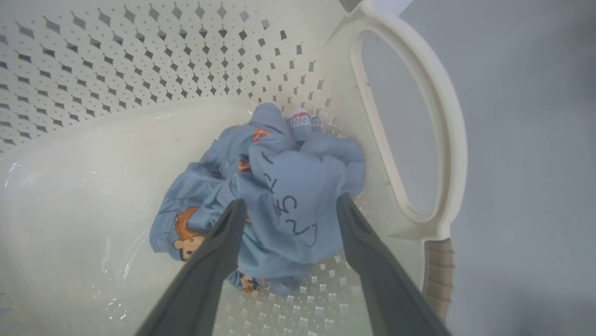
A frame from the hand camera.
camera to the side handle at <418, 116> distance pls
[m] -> approx. 0.265 m
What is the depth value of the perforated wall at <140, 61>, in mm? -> approx. 144 mm
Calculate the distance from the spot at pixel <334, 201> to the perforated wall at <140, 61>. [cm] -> approx. 14.9 cm
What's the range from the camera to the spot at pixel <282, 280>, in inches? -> approx. 6.3 in
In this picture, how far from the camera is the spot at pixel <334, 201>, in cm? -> approx. 10.7 cm
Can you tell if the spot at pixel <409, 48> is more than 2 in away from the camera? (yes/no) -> yes
